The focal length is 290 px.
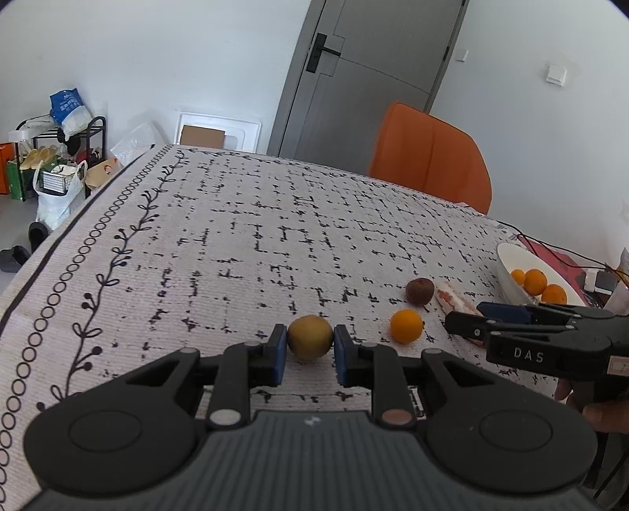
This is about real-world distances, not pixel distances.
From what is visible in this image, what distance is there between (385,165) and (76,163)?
143.6 cm

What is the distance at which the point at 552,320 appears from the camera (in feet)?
0.59

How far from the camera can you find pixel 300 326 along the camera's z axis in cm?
14.5

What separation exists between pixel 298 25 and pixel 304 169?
4.321ft

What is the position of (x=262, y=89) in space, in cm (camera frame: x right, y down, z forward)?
(-26.8, -92.5, 135.9)

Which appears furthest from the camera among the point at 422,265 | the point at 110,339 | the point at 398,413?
the point at 422,265

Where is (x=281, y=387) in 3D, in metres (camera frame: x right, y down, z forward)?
(-0.017, 0.068, 0.148)

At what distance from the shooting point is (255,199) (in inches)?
12.06

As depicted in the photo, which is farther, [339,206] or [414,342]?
[339,206]

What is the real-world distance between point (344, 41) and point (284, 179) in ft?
4.58

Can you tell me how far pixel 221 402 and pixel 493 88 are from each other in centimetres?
159.8

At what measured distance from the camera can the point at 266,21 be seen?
43.88 inches

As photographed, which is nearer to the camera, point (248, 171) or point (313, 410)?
point (313, 410)

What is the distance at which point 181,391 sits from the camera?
7.0 cm

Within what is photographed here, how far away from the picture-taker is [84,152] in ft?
3.88

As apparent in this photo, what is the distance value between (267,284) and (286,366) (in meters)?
0.06

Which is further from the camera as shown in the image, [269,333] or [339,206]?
[339,206]

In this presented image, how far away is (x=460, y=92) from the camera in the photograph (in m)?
1.27

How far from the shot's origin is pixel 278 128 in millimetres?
1502

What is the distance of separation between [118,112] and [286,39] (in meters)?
1.02

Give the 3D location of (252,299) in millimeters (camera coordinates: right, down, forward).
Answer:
(-40, 24, 190)

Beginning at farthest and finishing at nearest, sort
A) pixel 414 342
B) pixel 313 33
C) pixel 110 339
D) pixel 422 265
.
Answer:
pixel 313 33 > pixel 422 265 > pixel 414 342 > pixel 110 339

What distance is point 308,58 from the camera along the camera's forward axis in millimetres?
1276
